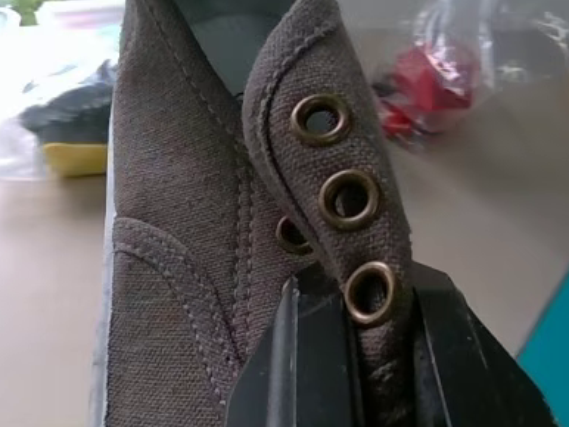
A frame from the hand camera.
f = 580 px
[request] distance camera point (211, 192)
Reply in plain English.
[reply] The distance between the lens and point (211, 192) is 11.0 centimeters.
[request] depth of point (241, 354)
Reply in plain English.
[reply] The z-distance from the camera to point (241, 354) is 9.8 centimeters.
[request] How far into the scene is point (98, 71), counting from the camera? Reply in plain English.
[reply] Point (98, 71) lies at roughly 36.8 centimeters from the camera.
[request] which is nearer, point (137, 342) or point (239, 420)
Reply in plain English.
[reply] Comparing how far point (137, 342) and point (239, 420) are from the camera, the nearer is point (239, 420).
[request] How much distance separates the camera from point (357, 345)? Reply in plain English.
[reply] In camera coordinates, point (357, 345) has a depth of 7.2 centimeters.
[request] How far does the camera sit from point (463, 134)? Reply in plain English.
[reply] The camera's distance to point (463, 134) comes out to 46.5 centimeters.
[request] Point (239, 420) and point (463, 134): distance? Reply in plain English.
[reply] Going straight from point (239, 420) to point (463, 134) covers 43.7 centimeters.
